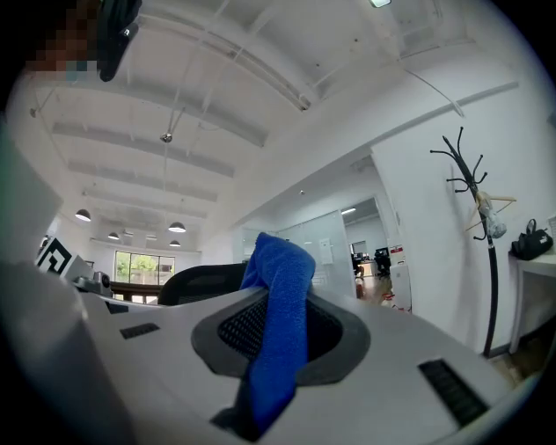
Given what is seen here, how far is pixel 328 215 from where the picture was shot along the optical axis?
11.340 feet

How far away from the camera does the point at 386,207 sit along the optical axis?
93.70 inches

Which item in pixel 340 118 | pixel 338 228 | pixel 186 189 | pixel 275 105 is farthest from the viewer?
pixel 186 189

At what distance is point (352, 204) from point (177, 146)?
4433 millimetres

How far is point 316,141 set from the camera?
1.585m

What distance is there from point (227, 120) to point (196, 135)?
0.808 m

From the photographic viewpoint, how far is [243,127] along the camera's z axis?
2309mm

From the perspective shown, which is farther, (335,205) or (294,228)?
(294,228)

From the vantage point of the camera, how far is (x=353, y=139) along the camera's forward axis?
1179 mm

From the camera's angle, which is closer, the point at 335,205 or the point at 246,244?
the point at 335,205

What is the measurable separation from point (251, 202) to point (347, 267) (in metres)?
2.655

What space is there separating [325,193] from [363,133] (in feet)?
8.268

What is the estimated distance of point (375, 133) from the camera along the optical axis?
99.2cm

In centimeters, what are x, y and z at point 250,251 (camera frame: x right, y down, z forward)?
(-86.6, 92.1, 405.9)

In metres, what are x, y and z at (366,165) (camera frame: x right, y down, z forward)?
(2.144, -1.386, 2.718)

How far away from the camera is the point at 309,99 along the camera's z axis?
5.302ft

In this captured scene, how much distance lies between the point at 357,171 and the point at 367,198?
74.7 cm

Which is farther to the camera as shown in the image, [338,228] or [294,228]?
[294,228]

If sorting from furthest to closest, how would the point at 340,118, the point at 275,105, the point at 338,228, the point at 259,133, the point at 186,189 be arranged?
the point at 186,189 > the point at 338,228 > the point at 259,133 > the point at 275,105 > the point at 340,118

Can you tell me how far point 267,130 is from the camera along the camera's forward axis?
242.4 centimetres

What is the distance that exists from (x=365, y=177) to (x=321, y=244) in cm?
205.9

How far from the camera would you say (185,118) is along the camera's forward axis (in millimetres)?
1869

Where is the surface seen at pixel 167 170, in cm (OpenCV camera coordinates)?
(-307.5, -144.4, 296.0)
